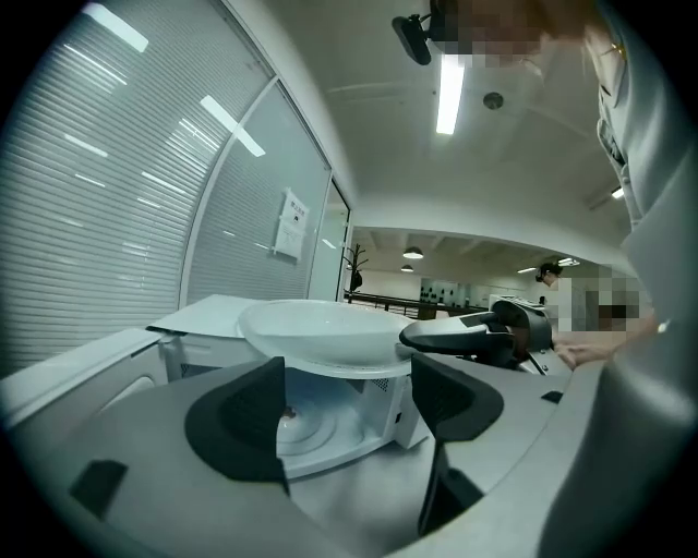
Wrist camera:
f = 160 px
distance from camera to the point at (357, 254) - 236 centimetres
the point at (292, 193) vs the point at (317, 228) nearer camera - the point at (292, 193)
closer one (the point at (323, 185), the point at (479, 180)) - the point at (323, 185)
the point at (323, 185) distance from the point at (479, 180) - 259 centimetres
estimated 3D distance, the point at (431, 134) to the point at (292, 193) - 231 centimetres
